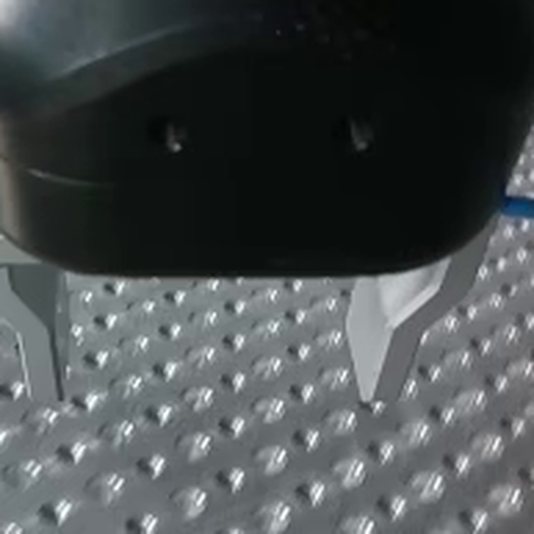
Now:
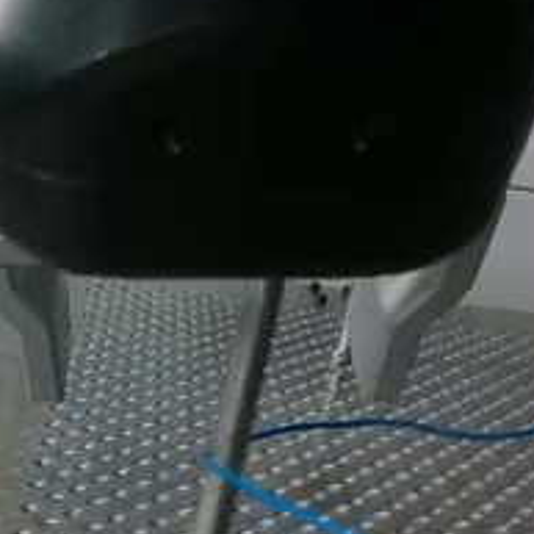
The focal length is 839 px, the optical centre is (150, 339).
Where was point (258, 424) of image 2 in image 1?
hidden
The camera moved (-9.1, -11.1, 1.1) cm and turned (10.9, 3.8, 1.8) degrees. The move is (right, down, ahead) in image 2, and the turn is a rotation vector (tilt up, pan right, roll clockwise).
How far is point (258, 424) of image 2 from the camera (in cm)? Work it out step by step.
Match in image 1: hidden, so can't triangulate
Estimated depth ≈ 49.0 cm
